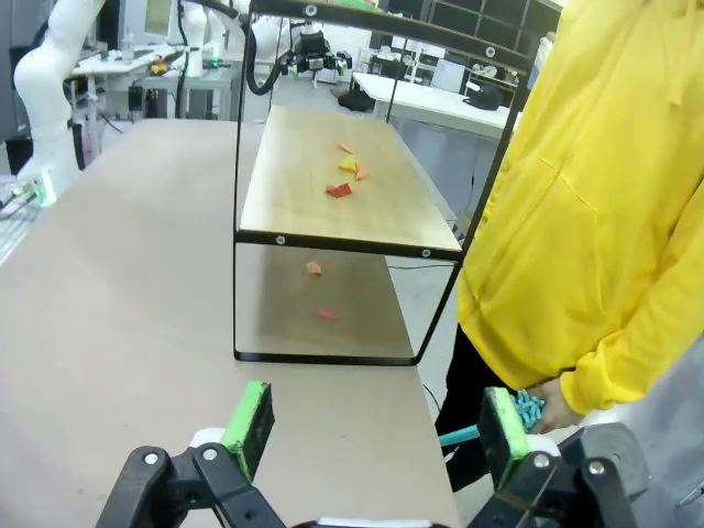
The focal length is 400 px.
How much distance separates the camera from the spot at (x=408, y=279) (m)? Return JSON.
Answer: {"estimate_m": 1.836}
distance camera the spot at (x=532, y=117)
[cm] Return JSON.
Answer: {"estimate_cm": 52.1}
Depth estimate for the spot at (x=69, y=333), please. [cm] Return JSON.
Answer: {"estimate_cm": 42.4}
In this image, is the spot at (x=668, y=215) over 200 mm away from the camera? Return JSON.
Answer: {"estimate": true}
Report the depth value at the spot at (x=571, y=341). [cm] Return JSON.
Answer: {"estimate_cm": 47.2}
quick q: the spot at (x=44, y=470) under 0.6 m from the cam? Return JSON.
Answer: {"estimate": true}
